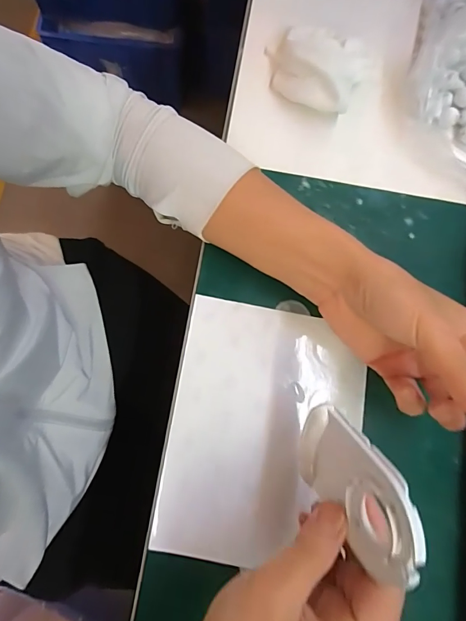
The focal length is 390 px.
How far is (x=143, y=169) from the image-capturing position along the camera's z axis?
0.918 ft

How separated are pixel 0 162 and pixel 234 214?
0.163 meters

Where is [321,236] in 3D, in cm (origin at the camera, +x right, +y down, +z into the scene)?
(5.8, -5.4, 26.5)

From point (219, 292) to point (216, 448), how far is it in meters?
0.113

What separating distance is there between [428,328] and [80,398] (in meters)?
0.313

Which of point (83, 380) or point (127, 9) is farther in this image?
point (127, 9)

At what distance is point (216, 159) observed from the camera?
0.911 ft

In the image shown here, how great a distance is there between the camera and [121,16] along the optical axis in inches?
33.45

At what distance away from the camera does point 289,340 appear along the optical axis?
31.5 centimetres

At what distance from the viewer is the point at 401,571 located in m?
0.206

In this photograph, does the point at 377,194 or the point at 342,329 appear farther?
the point at 377,194

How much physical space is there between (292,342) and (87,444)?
0.238 metres

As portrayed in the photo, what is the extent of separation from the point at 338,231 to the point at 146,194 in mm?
142

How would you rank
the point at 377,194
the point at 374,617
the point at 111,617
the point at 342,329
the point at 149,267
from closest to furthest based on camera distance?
the point at 374,617 → the point at 342,329 → the point at 377,194 → the point at 149,267 → the point at 111,617

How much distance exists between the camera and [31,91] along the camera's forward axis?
20.3 centimetres

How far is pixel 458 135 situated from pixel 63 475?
1.589 feet

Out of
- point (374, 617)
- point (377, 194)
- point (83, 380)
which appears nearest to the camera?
point (374, 617)

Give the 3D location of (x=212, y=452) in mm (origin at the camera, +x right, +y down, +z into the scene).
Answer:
(-17, 96, 300)

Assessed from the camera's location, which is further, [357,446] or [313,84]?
[313,84]

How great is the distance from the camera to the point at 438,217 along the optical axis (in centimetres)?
34.2

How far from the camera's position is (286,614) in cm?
22.0

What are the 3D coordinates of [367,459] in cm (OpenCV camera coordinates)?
(6.6, 7.1, 22.4)

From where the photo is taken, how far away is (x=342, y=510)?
24.3 centimetres
